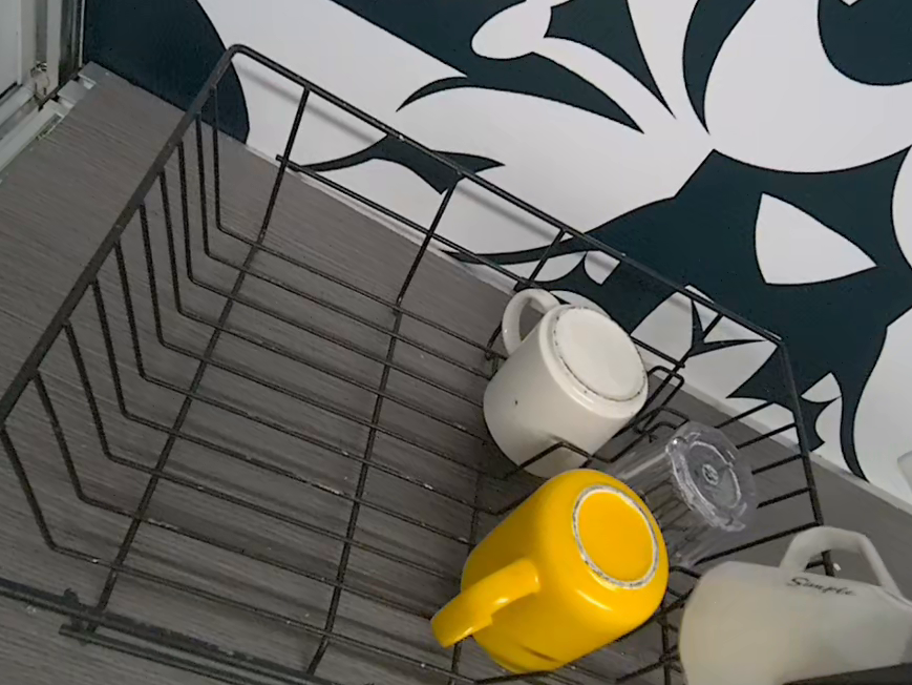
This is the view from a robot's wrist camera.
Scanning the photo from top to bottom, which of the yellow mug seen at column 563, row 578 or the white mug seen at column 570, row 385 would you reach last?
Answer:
the yellow mug
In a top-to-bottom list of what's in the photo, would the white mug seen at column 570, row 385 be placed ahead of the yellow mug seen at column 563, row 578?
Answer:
yes
